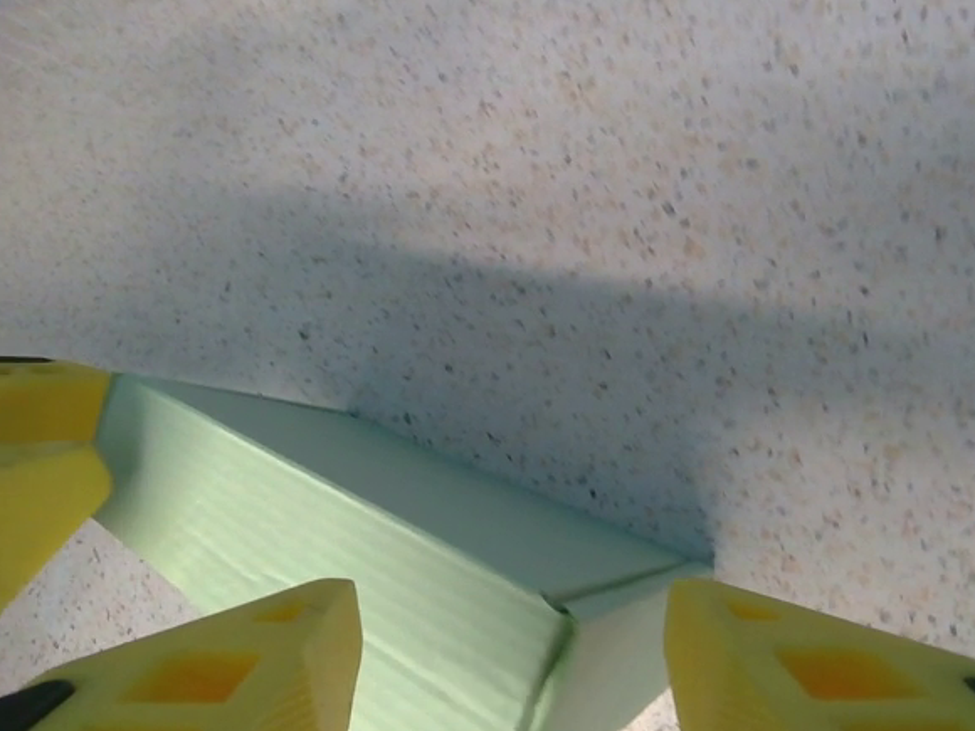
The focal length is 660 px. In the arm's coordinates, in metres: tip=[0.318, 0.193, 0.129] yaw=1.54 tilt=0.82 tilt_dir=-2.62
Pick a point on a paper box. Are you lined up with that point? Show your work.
Paper box: pixel (511, 610)
Where the gripper would land if lowered vertically: (590, 589)
Offset right in the picture: about -0.012 m
Offset up in the picture: about -0.003 m
Picture right, in the arm's axes = (cos(yaw), sin(yaw)) = (cos(1.54), sin(1.54)) = (0.031, 1.000)
Picture up, in the arm's axes = (-sin(yaw), cos(yaw)) = (-1.000, 0.031)
Move = offset right * picture right + offset up * picture up = -0.012 * (0.031, 1.000) + (-0.003) * (-1.000, 0.031) = (0.003, -0.012) m
Goal = tip + move = (0.318, 0.193) + (0.003, -0.012) = (0.321, 0.181) m
Length of the move = sqrt(0.003^2 + (-0.012)^2) = 0.012 m
Lined up (within 0.02 m)? 0.012 < 0.02, so yes
